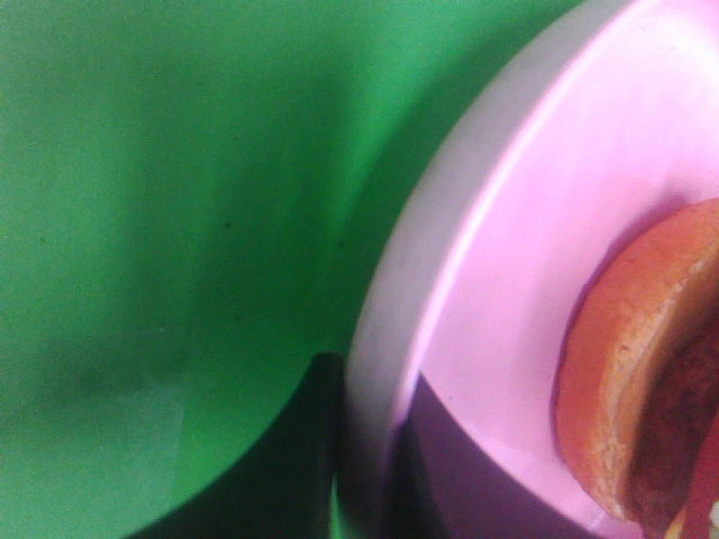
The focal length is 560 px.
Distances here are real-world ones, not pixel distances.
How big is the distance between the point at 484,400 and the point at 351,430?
0.06 metres

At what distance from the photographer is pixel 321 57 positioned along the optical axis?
4.79 inches

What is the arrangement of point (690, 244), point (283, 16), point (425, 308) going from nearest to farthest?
1. point (425, 308)
2. point (283, 16)
3. point (690, 244)

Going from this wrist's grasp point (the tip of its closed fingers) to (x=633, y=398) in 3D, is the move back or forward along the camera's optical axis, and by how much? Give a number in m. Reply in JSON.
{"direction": "forward", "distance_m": 0.029}

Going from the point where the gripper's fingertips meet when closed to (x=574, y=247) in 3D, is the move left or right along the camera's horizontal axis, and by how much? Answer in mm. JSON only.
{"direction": "right", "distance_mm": 58}

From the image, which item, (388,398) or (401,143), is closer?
(388,398)

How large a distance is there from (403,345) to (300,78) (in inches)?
2.51

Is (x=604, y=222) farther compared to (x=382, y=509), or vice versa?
(x=604, y=222)

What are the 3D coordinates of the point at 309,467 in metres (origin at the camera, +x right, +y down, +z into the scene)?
(-0.007, 0.029, 0.075)

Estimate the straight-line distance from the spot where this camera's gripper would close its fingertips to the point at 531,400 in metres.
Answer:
0.06

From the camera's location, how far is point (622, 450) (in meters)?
0.15

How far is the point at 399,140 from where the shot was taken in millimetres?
135

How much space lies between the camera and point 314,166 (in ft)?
0.41

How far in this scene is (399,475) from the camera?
0.282 feet

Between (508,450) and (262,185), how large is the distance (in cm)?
9.9

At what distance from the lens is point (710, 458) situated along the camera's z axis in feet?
0.44

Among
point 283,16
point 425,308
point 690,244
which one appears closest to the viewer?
point 425,308

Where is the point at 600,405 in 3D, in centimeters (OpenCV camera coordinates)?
(6.5, 4.2, 15.3)

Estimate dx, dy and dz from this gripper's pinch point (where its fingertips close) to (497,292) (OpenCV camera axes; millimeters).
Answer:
(34, -21, 18)

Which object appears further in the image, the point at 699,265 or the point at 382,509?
the point at 699,265

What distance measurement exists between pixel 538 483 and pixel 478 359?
5.7 centimetres

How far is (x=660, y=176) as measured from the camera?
0.16 meters

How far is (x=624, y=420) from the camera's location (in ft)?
0.49

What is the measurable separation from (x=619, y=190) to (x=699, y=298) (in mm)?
34

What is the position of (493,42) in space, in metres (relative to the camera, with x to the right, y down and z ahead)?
(0.033, -0.052, 0.141)

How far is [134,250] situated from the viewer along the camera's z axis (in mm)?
112
